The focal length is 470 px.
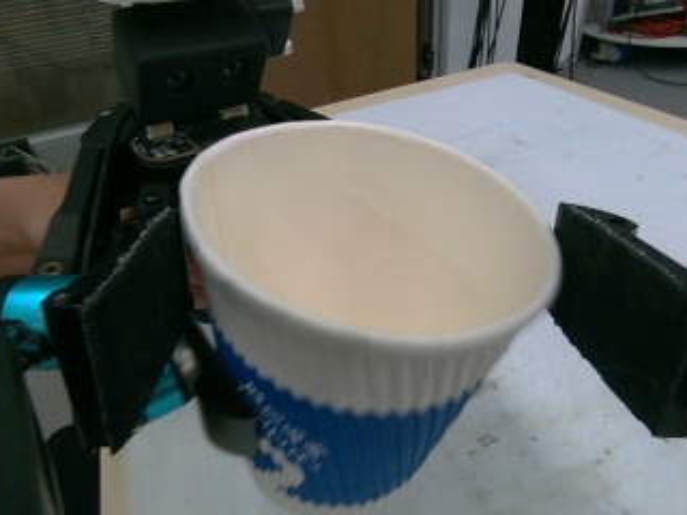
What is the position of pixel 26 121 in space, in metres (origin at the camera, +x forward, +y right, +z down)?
(1.429, -0.997, -0.430)

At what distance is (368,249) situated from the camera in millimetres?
142

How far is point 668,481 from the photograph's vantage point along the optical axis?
19.7 cm

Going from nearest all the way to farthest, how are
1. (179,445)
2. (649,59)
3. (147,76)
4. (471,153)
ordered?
(147,76), (179,445), (471,153), (649,59)

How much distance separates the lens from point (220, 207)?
116mm

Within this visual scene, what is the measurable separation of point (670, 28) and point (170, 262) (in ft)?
10.114

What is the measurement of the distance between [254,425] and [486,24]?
1343 millimetres

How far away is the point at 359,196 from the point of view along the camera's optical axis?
136mm

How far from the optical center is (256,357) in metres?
0.089

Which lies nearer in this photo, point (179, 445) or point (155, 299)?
point (155, 299)

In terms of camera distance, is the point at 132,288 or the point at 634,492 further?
the point at 634,492

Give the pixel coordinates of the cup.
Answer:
[359,322]

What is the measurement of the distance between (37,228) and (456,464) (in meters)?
0.222

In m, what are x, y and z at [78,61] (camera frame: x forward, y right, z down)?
(1.402, -0.816, -0.605)

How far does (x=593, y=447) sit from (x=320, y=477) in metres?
0.161

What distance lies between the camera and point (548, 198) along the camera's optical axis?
14.64 inches

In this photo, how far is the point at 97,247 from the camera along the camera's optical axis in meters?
0.131

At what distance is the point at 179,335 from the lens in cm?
10.1
